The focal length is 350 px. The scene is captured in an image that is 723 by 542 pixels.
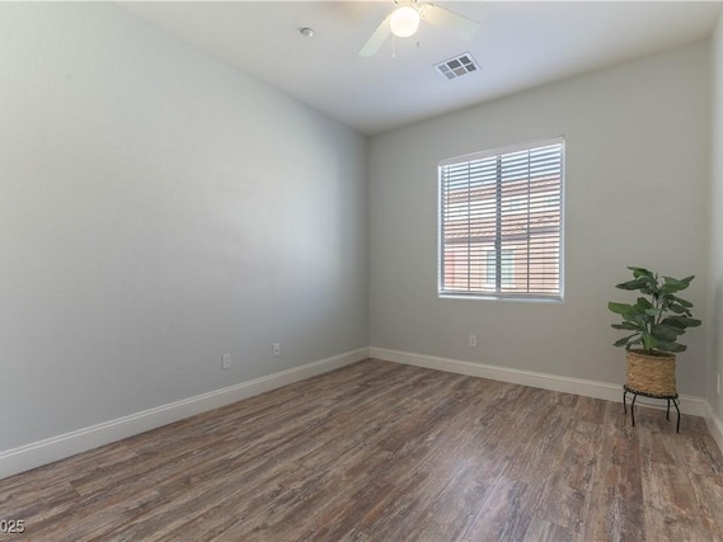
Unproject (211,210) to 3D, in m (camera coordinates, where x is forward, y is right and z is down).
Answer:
(3.05, -1.29, -0.53)

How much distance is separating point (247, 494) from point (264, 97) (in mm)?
3328

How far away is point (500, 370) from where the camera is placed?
148 inches

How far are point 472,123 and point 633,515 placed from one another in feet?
11.9

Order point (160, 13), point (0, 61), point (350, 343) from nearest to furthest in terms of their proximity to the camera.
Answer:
1. point (0, 61)
2. point (160, 13)
3. point (350, 343)

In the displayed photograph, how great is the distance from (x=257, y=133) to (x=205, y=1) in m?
1.13

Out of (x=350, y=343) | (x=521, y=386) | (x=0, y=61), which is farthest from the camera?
(x=350, y=343)

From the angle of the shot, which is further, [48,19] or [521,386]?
[521,386]

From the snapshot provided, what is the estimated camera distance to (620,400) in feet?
10.3

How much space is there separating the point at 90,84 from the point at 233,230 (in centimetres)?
138

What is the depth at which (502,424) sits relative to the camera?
8.89ft

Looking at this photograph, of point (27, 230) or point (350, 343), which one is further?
point (350, 343)

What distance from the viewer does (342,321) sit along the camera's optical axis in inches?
175

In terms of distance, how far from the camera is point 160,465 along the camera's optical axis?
2156 mm

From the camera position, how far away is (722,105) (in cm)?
246

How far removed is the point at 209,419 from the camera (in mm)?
2830

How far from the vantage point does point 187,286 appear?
288 cm

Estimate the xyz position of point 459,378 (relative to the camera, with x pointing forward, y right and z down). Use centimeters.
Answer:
(385, 106, 117)

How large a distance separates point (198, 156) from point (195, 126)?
25 cm

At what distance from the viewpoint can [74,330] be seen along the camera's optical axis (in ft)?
7.50

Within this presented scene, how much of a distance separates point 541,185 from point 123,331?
3889 millimetres

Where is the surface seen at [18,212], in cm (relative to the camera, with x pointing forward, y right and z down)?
(208, -202, -34)

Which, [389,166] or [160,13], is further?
[389,166]
